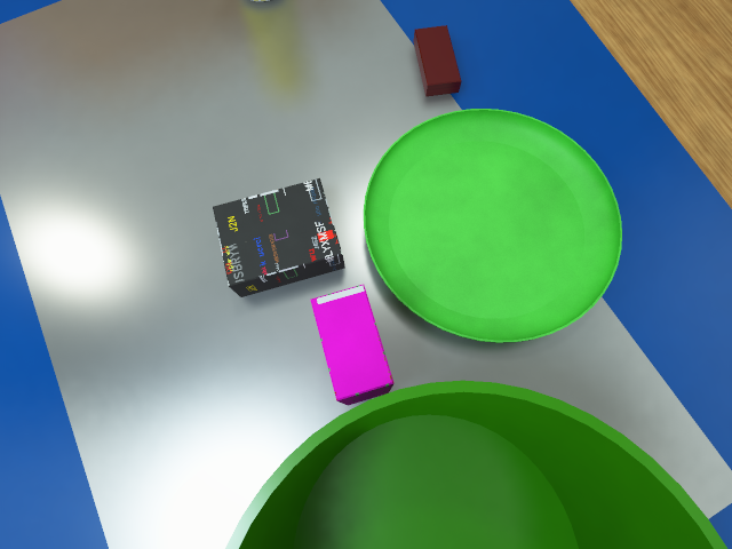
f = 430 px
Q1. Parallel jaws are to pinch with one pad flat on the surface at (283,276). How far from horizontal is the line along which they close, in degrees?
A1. ~1 degree

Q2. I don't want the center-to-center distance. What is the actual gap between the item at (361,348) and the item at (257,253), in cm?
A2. ~4.3 centimetres

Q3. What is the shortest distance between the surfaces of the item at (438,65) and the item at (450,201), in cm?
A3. ~3.2 centimetres

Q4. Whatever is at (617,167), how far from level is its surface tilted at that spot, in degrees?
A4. ~0 degrees

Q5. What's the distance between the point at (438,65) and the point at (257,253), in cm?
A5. ~22.1 centimetres

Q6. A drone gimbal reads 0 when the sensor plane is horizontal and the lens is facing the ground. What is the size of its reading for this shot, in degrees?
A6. ~18 degrees

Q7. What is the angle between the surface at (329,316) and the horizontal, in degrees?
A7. ~0 degrees

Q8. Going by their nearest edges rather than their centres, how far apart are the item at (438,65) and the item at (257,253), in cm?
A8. ~12.7 centimetres

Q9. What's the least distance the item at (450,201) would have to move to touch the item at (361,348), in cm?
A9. ~2.4 centimetres

